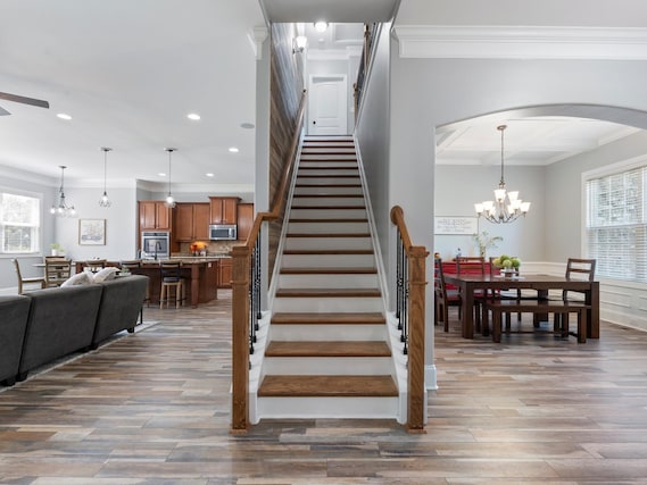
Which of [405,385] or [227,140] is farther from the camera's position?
[227,140]

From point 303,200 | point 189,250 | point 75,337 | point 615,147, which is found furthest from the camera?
point 189,250

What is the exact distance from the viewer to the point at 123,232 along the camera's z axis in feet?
32.1

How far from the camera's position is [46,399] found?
280cm

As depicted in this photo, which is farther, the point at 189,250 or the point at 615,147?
the point at 189,250

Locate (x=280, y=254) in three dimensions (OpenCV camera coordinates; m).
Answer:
(-0.43, 0.12, 3.77)

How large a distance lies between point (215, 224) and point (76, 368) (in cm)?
688

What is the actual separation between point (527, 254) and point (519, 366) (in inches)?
184

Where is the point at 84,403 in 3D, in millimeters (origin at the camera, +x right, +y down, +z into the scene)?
(-1706, 1155, 2718)

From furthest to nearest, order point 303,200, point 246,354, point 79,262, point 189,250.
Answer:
point 189,250 > point 79,262 > point 303,200 > point 246,354

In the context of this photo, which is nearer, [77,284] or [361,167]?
[77,284]

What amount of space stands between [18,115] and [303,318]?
16.2 feet

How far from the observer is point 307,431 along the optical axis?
2288 mm

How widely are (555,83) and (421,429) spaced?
113 inches

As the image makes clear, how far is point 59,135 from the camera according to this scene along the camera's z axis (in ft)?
19.8

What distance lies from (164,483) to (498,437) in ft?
6.09

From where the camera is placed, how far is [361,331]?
9.79ft

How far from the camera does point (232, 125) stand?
568cm

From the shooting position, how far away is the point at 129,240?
9767mm

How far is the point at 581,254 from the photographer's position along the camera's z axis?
6.45m

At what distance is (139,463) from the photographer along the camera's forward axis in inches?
78.2

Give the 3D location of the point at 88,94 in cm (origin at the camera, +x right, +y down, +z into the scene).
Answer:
(-275, -173, 445)

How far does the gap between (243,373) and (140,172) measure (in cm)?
799
